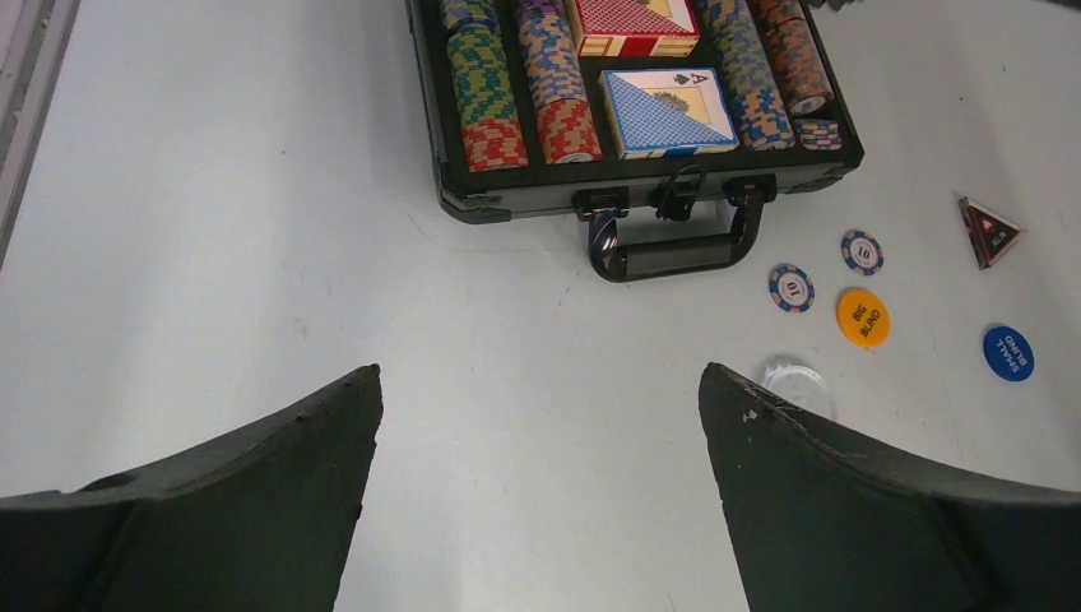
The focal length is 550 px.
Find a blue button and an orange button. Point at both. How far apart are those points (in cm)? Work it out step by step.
Blue button: at (1006, 352), depth ≈ 47.6 cm
Orange button: at (863, 315), depth ≈ 45.2 cm
Offset across the image ≈ 14.4 cm
Depth offset = 47.6 − 45.2 = 2.4 cm
Straight-line distance = √(offset across the image² + depth offset²) = √(14.4² + 2.4²) = 14.6 cm
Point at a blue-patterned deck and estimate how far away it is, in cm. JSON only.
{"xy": [666, 111], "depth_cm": 38.5}
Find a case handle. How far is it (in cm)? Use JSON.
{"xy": [663, 247], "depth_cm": 40.1}
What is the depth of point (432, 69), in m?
0.36
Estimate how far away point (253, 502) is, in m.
0.08
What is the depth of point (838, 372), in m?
0.43
